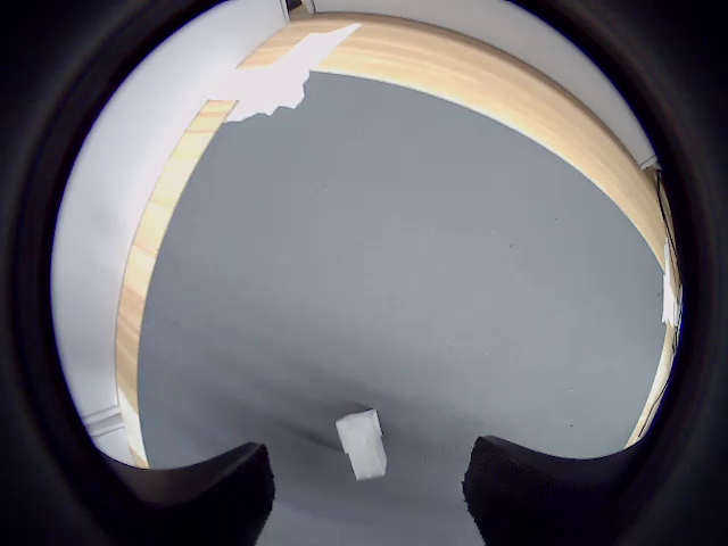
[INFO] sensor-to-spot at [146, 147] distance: 109 millimeters
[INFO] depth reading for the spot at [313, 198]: 129 millimeters
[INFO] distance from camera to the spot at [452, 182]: 127 millimeters
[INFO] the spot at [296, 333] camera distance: 123 millimeters
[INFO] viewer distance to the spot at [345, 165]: 130 millimeters
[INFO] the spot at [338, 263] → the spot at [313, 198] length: 30 millimeters
